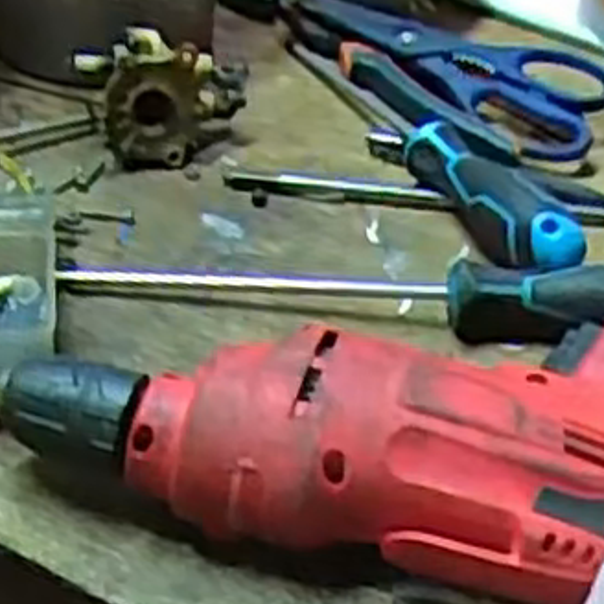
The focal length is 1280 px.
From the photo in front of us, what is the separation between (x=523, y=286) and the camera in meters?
0.534

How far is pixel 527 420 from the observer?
1.369 ft

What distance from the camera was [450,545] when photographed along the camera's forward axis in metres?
0.411

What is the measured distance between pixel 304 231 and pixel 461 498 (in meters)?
0.216

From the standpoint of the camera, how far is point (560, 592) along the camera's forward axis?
0.409 meters

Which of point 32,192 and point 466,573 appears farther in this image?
point 32,192

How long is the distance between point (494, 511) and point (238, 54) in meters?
0.390

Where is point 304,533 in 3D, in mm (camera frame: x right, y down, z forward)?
(1, 76, 422)

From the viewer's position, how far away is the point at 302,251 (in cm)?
58.9

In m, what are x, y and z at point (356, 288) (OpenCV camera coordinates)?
(0.023, -0.006, 0.549)

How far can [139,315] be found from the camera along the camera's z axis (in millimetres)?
535

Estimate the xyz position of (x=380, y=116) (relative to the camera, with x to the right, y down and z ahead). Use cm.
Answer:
(4.1, -9.8, 68.3)

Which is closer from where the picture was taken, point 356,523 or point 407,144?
point 356,523

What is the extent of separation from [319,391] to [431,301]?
0.462 ft

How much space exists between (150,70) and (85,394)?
23.0 cm

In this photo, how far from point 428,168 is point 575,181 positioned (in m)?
0.077

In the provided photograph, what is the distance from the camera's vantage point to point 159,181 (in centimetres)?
61.9

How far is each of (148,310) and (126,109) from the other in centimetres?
12.4

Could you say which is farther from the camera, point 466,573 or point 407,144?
point 407,144

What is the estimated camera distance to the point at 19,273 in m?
0.512

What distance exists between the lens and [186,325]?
536 mm
